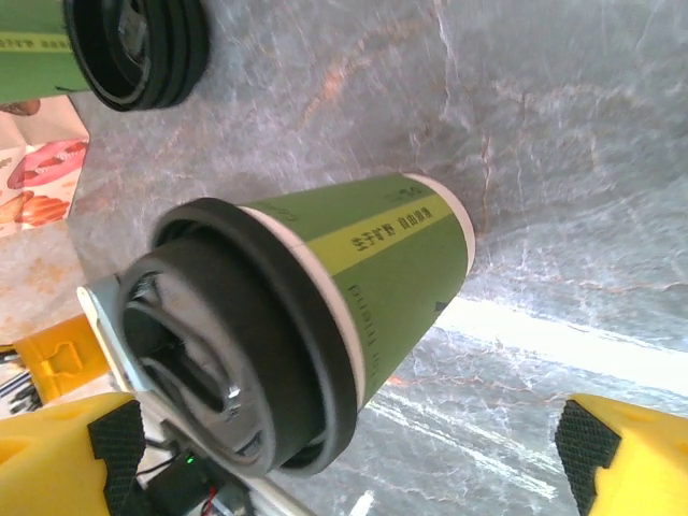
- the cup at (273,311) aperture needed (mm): 80
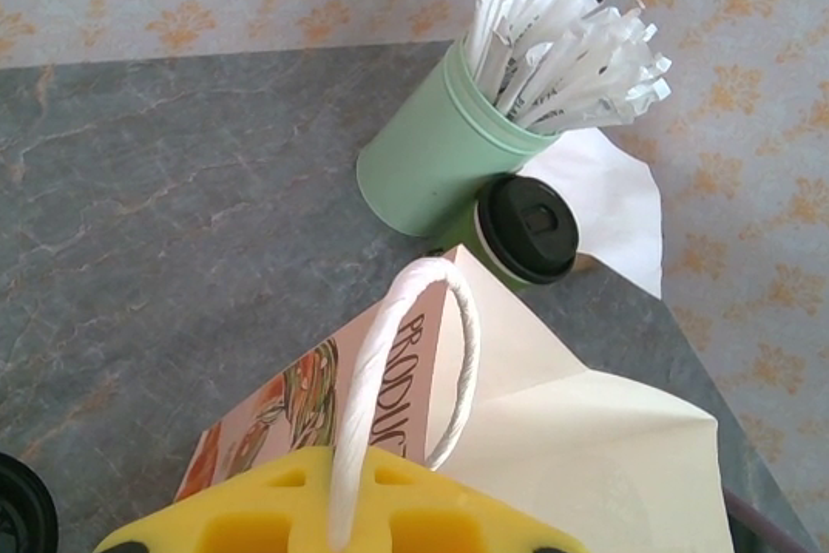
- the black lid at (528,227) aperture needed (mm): 84
